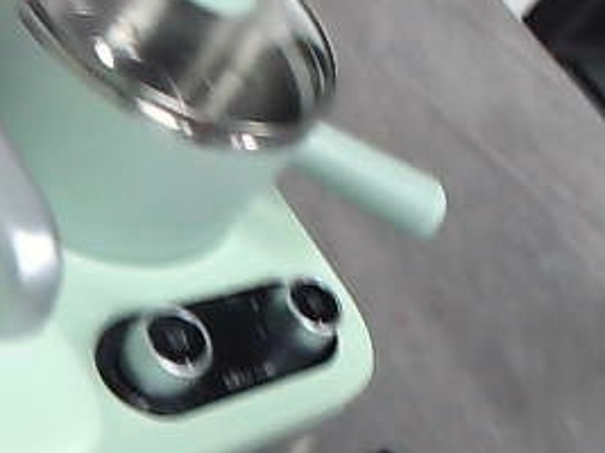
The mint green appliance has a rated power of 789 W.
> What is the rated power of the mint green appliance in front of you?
The mint green appliance is rated at 789 W.
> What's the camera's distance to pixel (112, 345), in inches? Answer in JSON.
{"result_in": 16.2}
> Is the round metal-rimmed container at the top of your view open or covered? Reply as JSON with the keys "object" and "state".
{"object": "metal-rimmed container", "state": "open"}
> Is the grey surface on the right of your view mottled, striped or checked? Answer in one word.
Mottled
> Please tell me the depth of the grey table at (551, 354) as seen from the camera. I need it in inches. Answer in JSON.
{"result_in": 27.3}
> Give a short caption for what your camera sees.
Mint green appliance on a grey surface
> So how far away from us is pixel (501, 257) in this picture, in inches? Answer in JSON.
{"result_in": 29.1}
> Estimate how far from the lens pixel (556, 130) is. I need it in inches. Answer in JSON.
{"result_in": 36.8}
